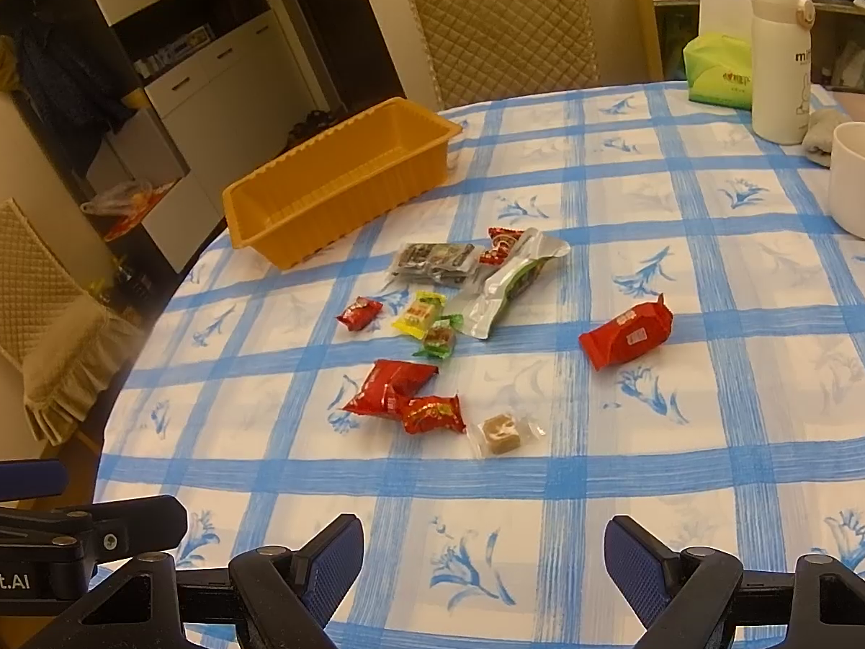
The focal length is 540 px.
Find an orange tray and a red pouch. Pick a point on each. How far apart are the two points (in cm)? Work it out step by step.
Orange tray: at (359, 181), depth: about 51.2 cm
Red pouch: at (643, 328), depth: about 34.7 cm
Offset in the image plane: about 29.2 cm
Depth offset = 51.2 - 34.7 = 16.5 cm
Total distance = sqrt(offset in the image plane^2 + depth offset^2) = sqrt(29.2^2 + 16.5^2) = 33.5 cm
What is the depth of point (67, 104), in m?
1.489
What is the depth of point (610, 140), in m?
0.564
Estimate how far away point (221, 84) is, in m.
2.173
